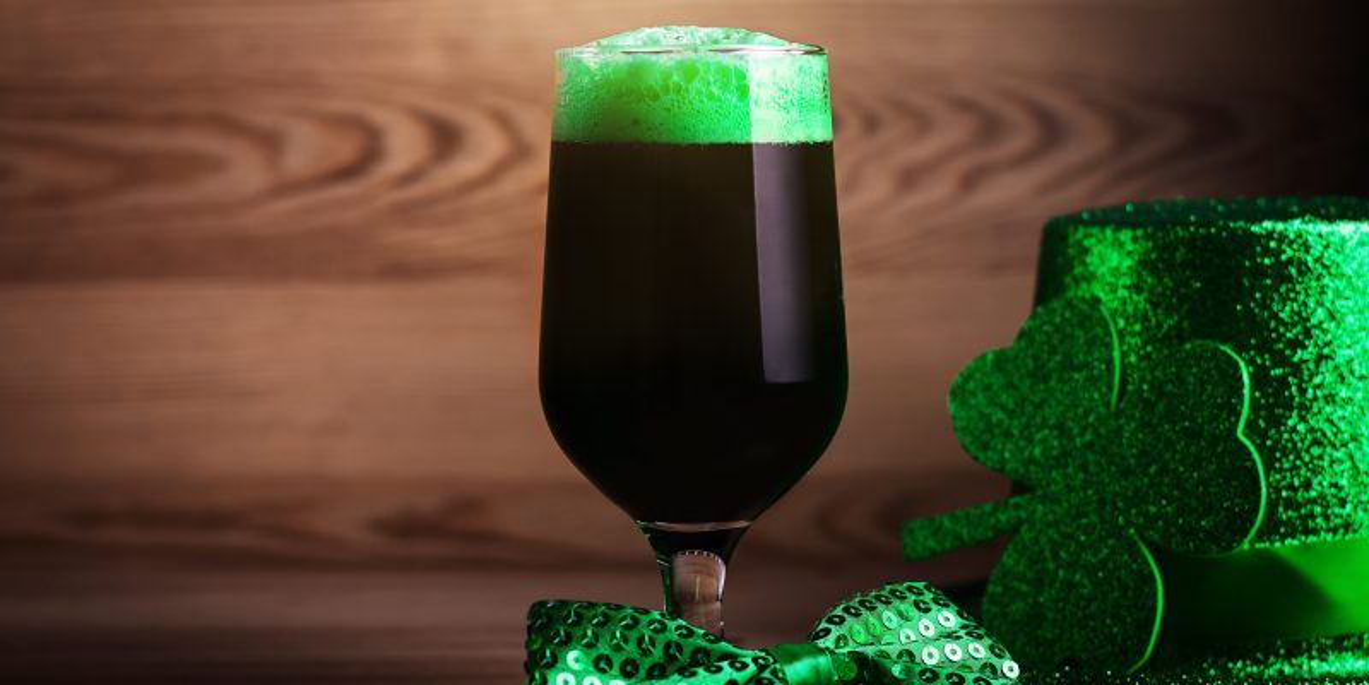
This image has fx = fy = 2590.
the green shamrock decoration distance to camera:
724 millimetres.
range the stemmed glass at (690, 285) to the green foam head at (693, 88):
49 millimetres.
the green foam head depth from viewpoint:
636 millimetres.
